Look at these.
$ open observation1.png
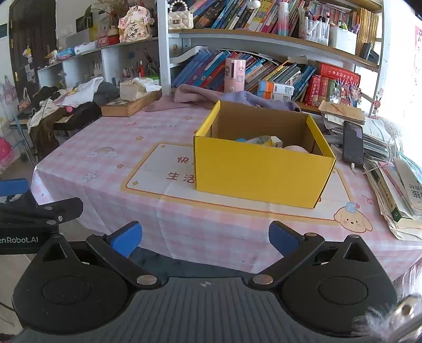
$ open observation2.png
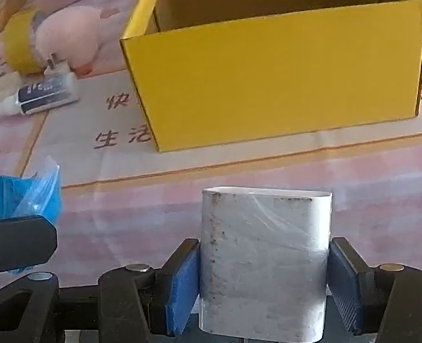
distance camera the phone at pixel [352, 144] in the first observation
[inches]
Approx. 18.5in.

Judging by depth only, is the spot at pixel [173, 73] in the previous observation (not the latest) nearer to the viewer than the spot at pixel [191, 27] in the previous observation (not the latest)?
No.

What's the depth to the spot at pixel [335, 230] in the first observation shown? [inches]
Approx. 11.7in.

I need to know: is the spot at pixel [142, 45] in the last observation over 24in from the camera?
No.

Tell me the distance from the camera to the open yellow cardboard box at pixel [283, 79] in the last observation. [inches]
Approx. 13.7in.

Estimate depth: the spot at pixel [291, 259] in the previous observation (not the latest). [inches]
Approx. 2.6in.

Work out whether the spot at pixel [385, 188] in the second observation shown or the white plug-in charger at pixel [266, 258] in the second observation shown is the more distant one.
The spot at pixel [385, 188] in the second observation shown.

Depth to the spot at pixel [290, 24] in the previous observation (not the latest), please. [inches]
Approx. 22.4in.

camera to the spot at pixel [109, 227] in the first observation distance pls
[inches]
Approx. 18.3in.

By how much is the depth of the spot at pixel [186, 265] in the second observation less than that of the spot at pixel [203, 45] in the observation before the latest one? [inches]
30.0in.

